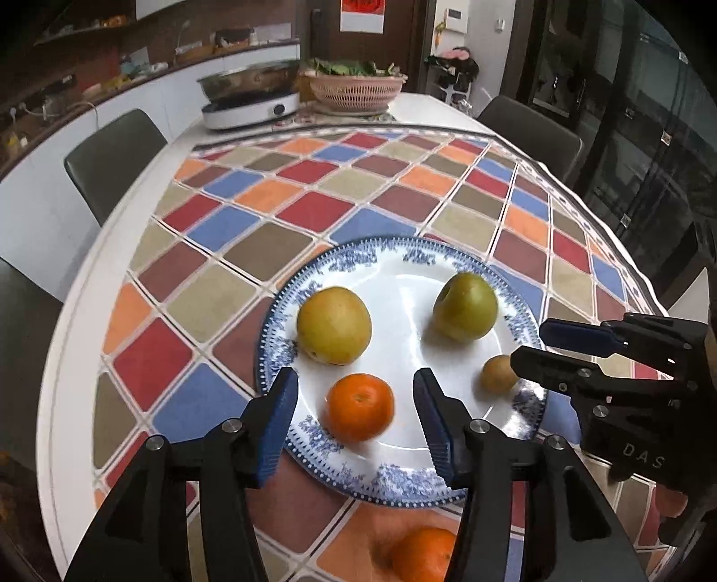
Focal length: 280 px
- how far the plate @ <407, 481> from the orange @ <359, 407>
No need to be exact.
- 2 inches
